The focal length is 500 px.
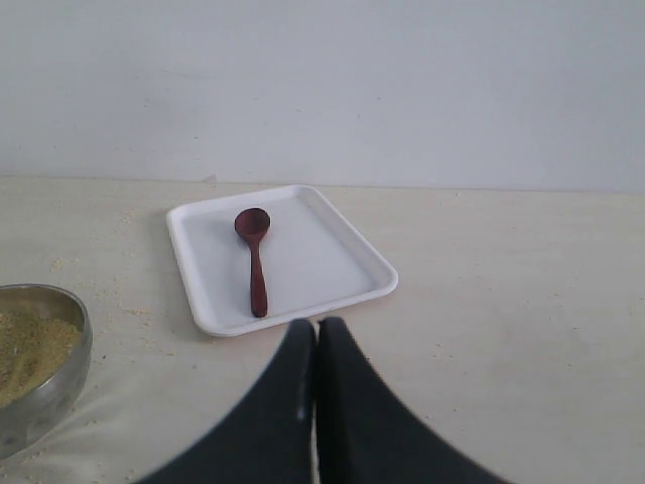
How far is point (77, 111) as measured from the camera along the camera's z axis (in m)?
0.675

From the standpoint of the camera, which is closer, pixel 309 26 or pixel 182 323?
pixel 182 323

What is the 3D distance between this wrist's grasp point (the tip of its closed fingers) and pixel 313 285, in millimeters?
370

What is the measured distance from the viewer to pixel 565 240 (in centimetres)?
56.3

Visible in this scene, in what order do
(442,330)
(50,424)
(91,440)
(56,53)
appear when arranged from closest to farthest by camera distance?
(50,424) → (91,440) → (442,330) → (56,53)

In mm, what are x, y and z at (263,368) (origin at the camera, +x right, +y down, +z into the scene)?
(-45, 116, 394)

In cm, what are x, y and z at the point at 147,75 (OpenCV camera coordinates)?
(-22.1, -18.8, 64.2)

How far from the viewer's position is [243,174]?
2.304ft

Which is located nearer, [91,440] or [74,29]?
[91,440]

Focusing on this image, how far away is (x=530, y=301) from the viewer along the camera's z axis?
1.527ft

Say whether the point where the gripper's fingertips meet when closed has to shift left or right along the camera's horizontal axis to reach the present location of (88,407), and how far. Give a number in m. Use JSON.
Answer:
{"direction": "left", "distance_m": 0.167}

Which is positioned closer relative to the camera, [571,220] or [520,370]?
[520,370]

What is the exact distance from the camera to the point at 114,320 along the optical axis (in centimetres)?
44.8

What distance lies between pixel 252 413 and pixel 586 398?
0.369m

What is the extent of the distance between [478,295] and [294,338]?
40.5 cm

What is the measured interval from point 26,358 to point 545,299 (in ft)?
1.434

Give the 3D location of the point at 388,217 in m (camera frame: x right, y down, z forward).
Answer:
(0.085, -0.005, 0.615)

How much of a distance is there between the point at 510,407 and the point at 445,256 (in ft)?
0.658

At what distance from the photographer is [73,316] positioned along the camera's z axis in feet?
1.218

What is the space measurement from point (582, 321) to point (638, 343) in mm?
44

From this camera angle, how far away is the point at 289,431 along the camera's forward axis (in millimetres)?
71

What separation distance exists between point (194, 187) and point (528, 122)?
450 millimetres

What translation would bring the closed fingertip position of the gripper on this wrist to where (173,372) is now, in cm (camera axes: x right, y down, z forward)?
(-11.4, 8.7, 27.1)

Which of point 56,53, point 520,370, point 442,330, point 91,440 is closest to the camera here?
point 91,440

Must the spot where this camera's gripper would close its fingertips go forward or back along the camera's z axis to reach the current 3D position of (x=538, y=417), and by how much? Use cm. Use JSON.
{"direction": "forward", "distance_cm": 23.2}

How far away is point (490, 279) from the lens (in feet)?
1.634

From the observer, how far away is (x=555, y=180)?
66.7cm
